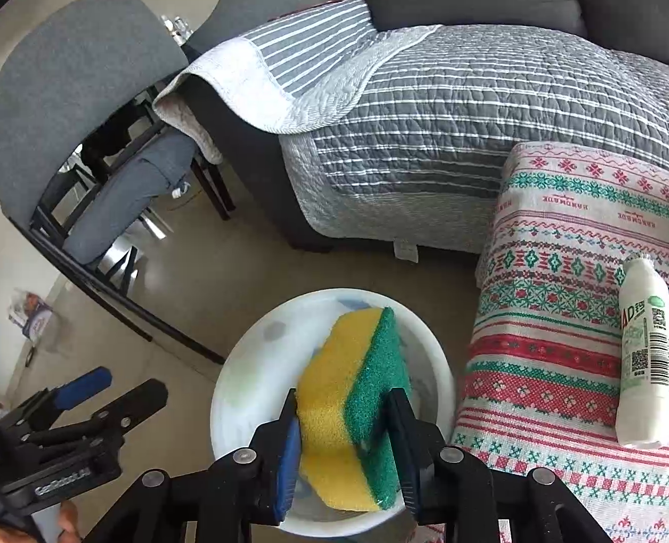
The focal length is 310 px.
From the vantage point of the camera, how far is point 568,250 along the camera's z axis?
176 mm

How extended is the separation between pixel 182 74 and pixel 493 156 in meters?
0.452

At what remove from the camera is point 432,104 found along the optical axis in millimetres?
318

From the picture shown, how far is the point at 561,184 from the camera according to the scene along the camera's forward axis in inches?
8.25

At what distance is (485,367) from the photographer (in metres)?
0.161

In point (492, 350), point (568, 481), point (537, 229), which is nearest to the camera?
point (568, 481)

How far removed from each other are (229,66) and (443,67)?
0.957 feet

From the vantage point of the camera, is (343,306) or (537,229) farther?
(343,306)

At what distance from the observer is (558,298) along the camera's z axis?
0.159m

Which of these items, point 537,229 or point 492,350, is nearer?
point 492,350

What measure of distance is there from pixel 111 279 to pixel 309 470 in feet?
5.212

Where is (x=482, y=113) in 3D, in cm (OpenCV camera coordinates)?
(15.9, -18.3, 28.7)

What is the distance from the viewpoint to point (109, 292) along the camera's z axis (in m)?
0.496

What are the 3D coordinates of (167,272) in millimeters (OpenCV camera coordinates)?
(-636, -14, 1065)

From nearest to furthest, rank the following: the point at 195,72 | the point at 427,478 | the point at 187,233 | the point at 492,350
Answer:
the point at 427,478
the point at 492,350
the point at 195,72
the point at 187,233

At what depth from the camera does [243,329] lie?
712 millimetres

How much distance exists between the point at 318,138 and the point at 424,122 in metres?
0.156

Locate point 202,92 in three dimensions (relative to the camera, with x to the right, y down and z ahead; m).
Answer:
(-0.225, -0.317, 0.439)

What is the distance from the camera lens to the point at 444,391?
0.172 meters

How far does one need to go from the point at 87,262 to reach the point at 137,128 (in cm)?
193.0

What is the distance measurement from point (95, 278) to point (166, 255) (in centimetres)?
72.9

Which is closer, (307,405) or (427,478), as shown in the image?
(427,478)

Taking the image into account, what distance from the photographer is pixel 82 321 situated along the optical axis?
123.1cm
